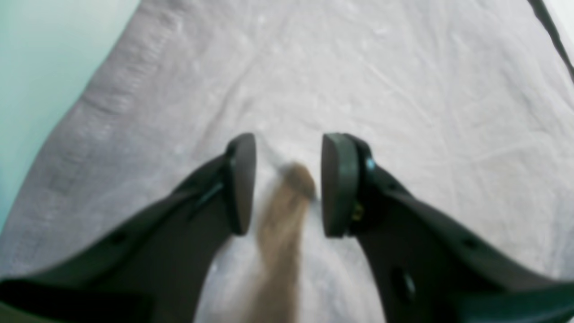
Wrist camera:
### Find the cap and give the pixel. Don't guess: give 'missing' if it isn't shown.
missing

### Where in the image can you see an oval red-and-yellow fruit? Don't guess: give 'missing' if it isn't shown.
missing

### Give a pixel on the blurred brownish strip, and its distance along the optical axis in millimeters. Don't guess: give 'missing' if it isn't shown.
280,224, 147 millimeters

